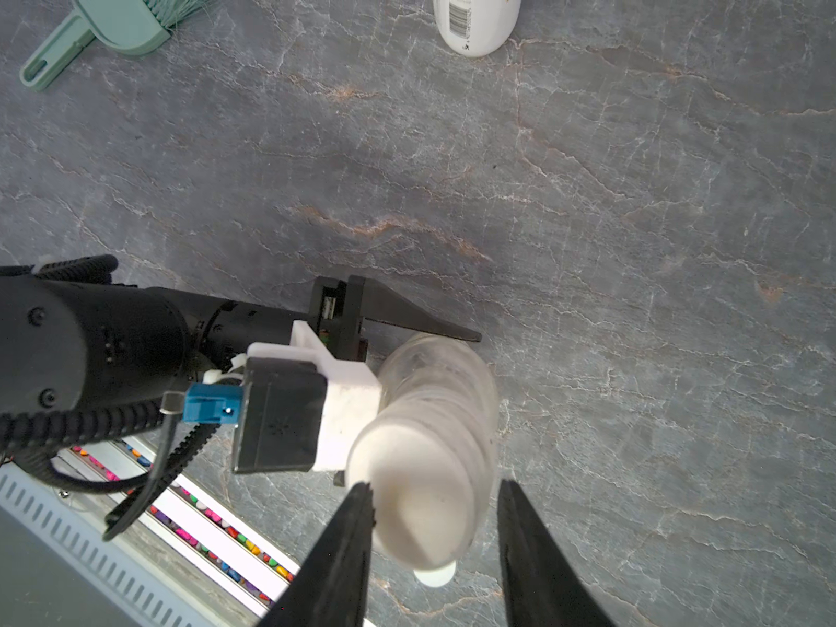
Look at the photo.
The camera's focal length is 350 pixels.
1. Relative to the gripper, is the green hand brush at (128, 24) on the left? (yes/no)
Yes
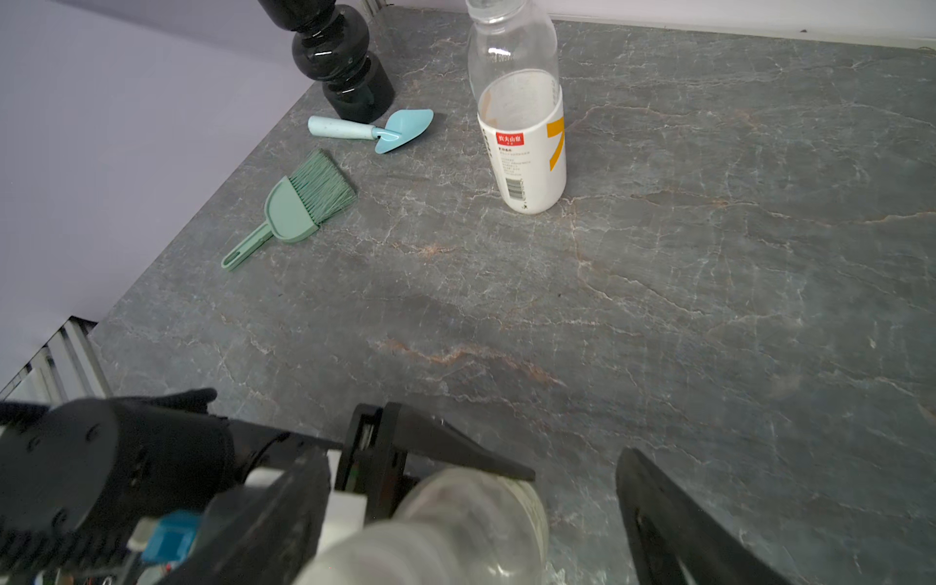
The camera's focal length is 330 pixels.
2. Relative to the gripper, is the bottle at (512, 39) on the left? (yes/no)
No
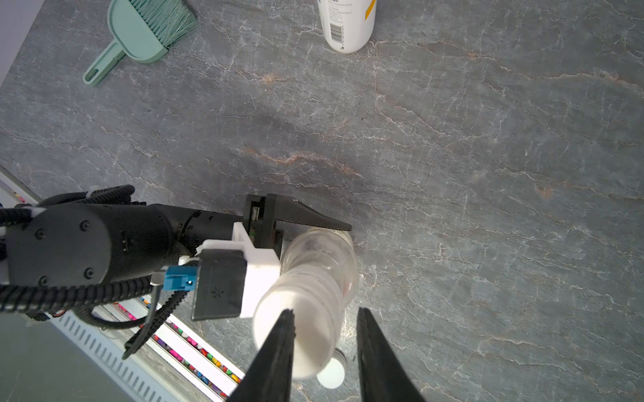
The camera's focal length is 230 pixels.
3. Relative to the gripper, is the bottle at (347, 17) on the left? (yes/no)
No
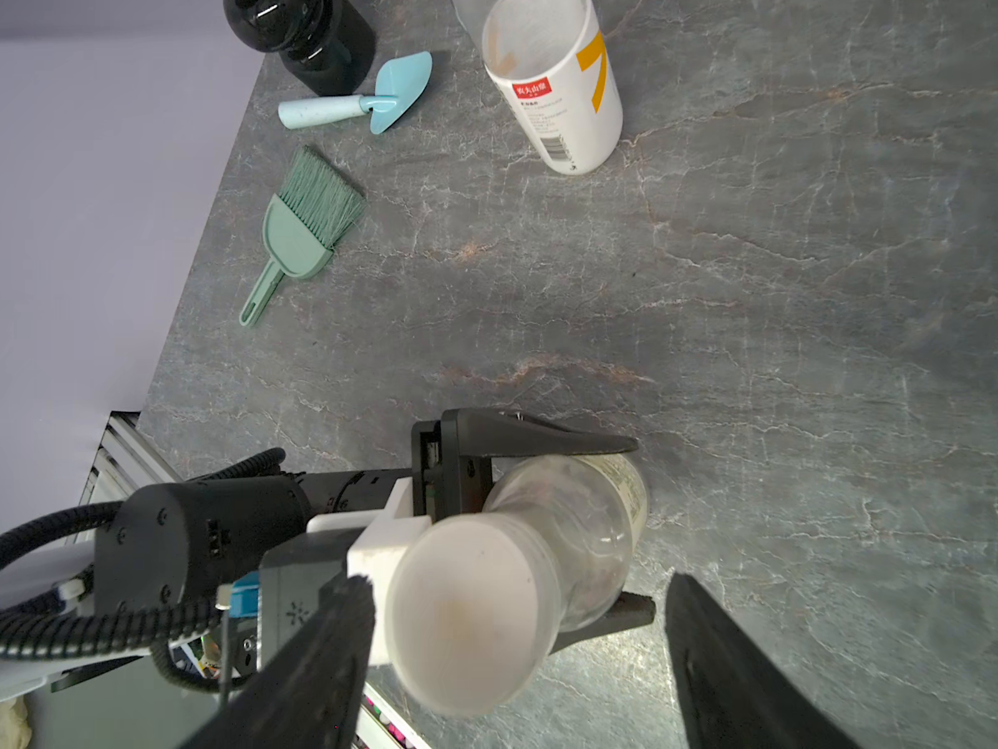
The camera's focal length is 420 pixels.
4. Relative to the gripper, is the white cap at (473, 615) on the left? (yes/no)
Yes
